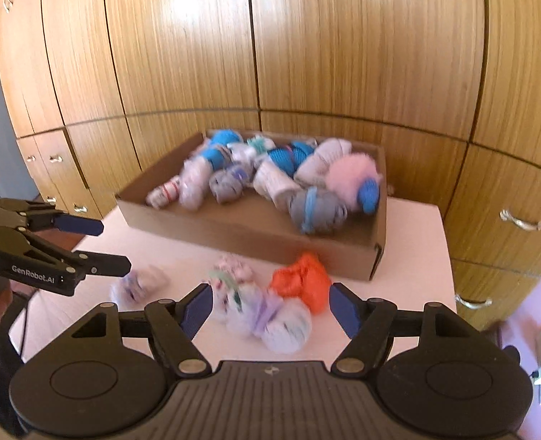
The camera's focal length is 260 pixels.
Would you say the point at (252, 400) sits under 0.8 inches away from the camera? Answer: nope
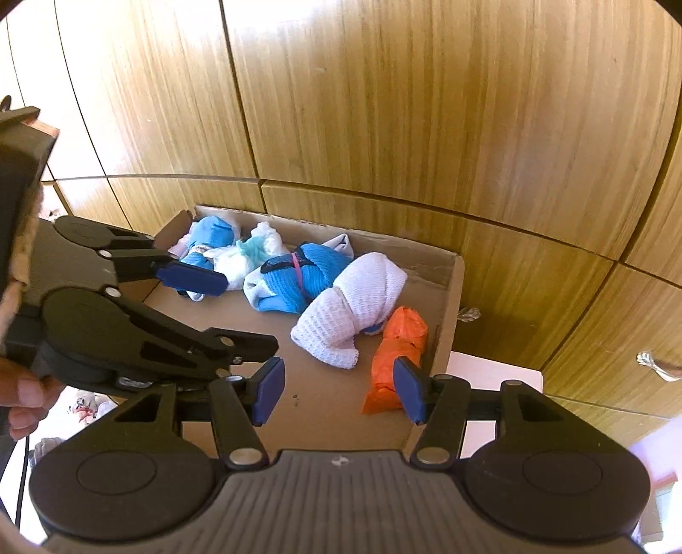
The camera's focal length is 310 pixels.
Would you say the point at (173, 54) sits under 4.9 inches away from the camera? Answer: nope
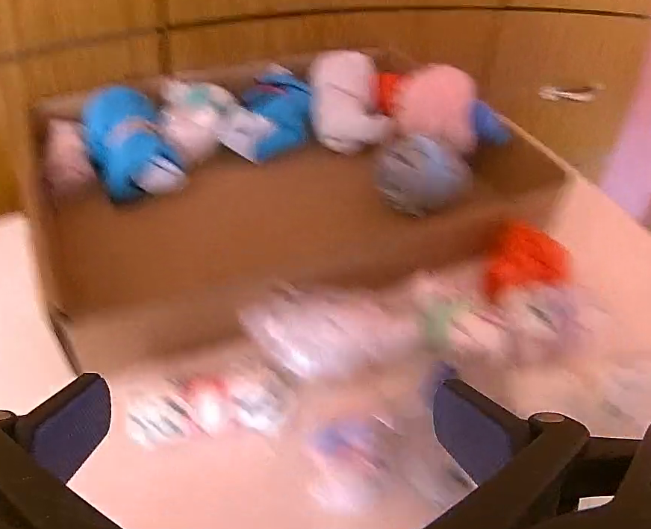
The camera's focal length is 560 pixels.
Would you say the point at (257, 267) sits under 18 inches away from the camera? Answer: yep
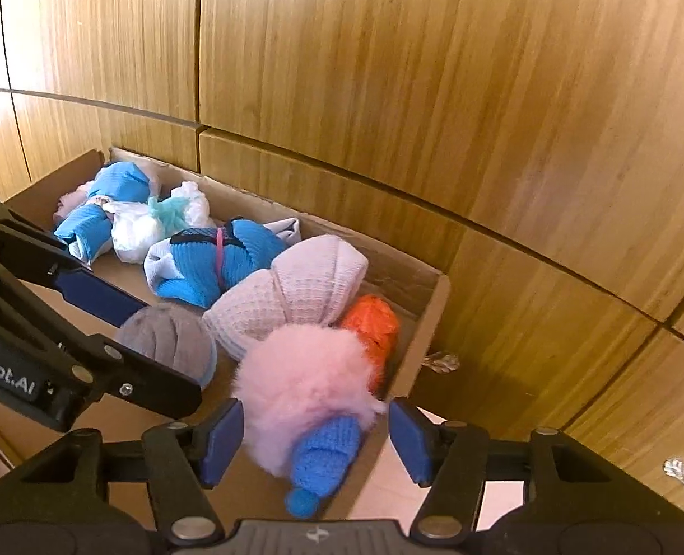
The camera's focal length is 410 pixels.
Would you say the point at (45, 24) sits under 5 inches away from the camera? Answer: nope
